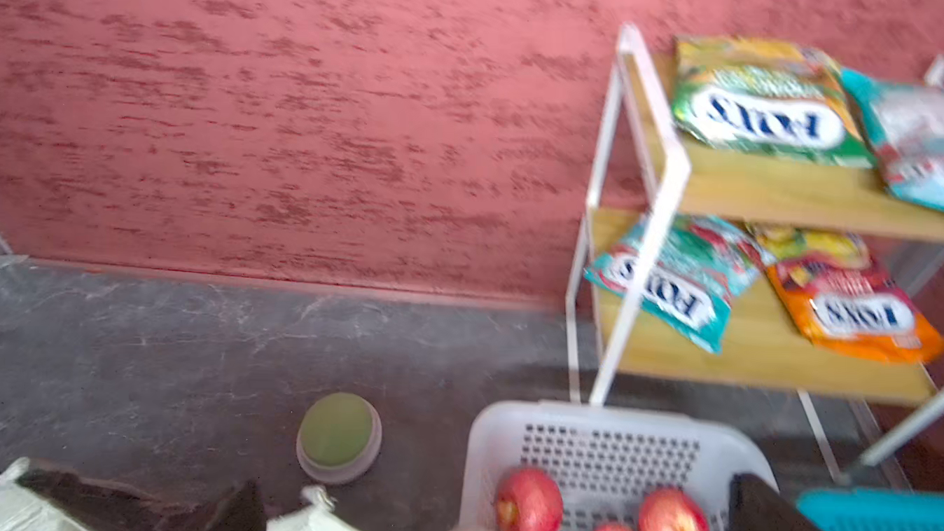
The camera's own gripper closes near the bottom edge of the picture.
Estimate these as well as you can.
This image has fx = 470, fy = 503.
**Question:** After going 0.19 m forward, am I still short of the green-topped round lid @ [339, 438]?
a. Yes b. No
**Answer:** a

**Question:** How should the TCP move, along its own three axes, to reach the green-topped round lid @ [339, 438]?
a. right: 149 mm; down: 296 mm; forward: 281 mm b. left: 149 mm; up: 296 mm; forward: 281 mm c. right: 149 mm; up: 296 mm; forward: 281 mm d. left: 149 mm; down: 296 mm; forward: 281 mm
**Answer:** d

